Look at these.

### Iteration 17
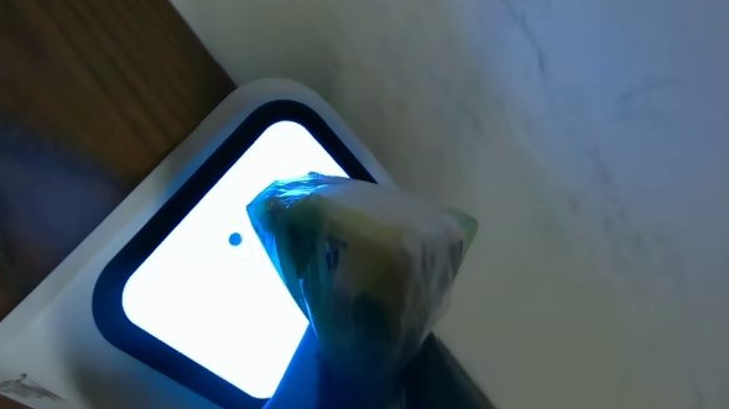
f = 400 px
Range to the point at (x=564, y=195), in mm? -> 202

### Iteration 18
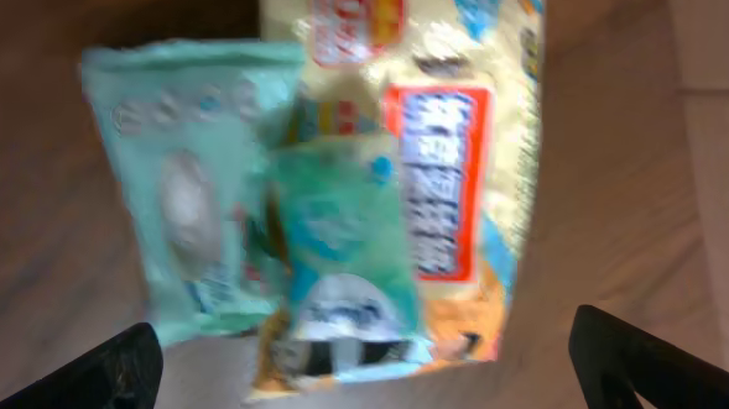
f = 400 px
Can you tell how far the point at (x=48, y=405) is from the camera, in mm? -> 61
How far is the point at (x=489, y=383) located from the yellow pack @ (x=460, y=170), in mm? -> 176

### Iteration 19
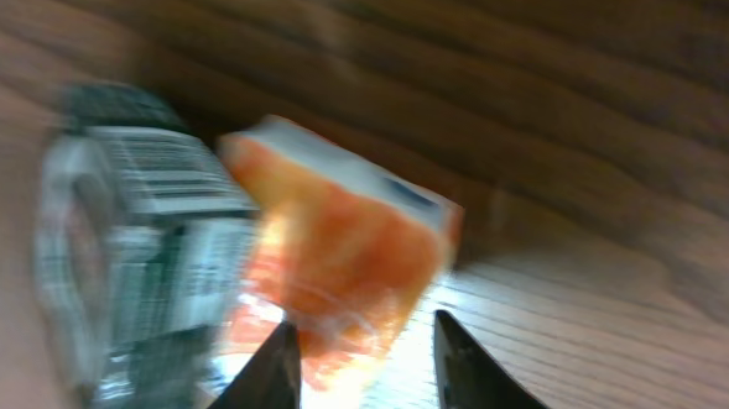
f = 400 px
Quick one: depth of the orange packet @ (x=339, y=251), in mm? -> 85
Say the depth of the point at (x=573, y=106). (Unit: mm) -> 90
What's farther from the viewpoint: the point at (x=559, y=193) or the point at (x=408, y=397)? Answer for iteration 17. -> point at (x=559, y=193)
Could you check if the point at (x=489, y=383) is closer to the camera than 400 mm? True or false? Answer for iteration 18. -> True
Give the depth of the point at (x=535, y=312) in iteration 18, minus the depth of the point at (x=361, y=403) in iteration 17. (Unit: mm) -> 213
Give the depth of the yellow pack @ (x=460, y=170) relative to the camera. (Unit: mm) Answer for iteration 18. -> 171
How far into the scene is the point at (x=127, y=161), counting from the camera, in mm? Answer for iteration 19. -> 80
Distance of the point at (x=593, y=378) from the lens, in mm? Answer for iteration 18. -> 86
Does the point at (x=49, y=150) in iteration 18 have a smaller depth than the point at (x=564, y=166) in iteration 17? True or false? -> True
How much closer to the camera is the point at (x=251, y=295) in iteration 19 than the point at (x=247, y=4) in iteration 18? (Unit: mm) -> 80
